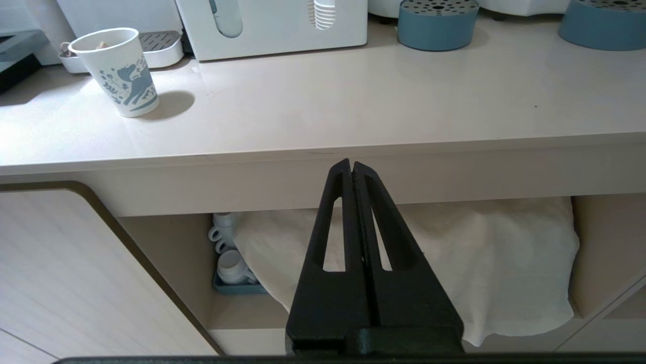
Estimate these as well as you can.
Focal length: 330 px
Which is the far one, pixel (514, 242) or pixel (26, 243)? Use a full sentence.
Of pixel (514, 242) and pixel (26, 243), the one with the larger depth is pixel (514, 242).
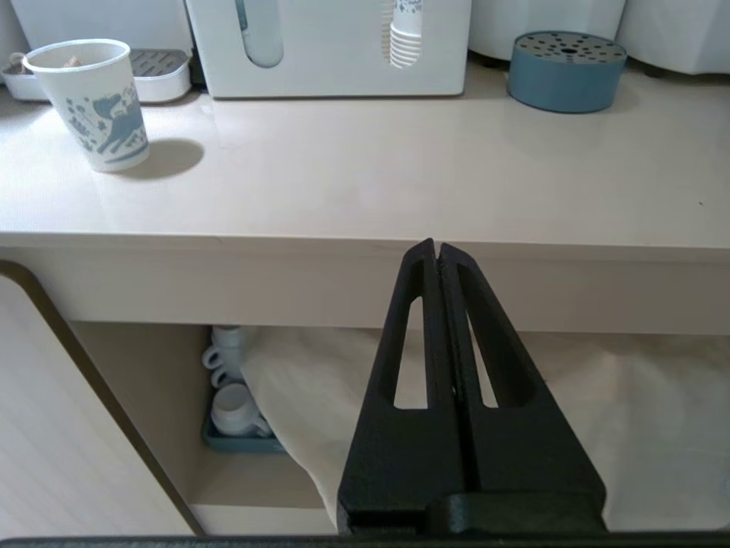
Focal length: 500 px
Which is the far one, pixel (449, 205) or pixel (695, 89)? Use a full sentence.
Of pixel (449, 205) and pixel (695, 89), the one with the larger depth is pixel (695, 89).
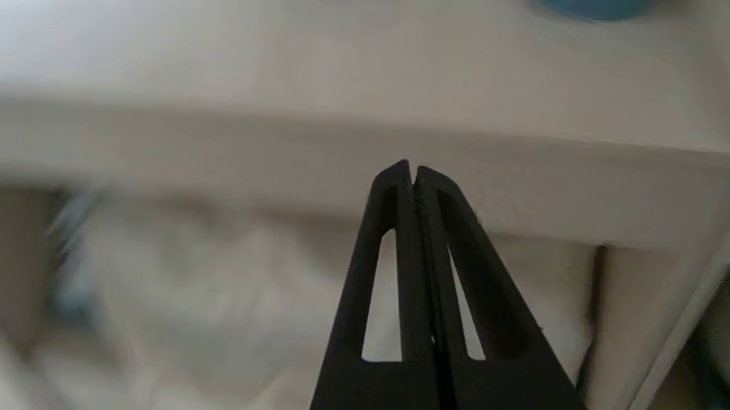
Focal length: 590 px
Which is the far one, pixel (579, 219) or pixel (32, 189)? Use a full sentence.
Of pixel (579, 219) and pixel (32, 189), the one with the larger depth is pixel (32, 189).
